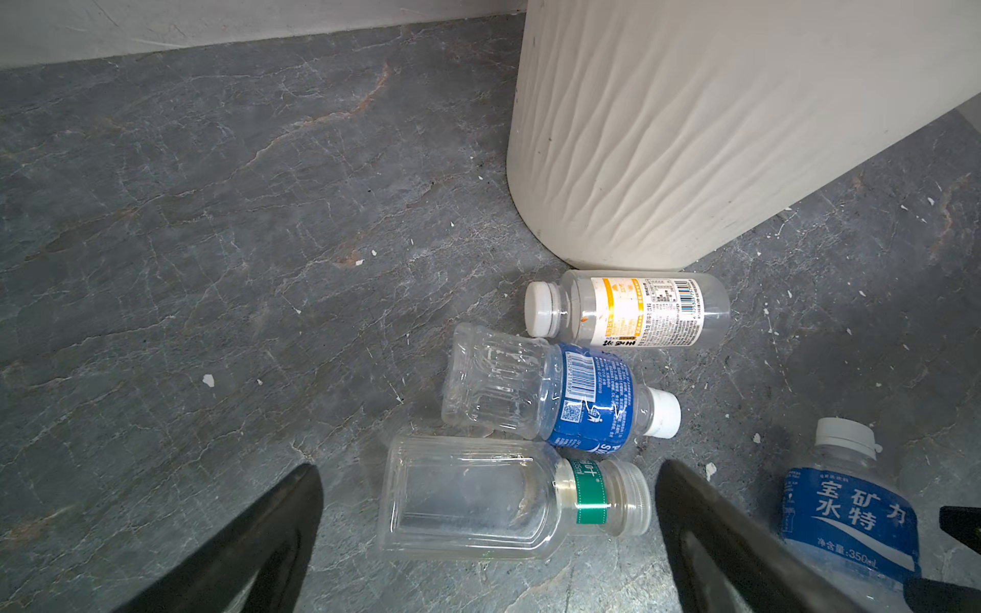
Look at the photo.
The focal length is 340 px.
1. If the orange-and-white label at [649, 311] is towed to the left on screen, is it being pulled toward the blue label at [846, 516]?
no
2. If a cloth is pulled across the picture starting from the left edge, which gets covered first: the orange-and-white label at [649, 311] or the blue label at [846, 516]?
the orange-and-white label
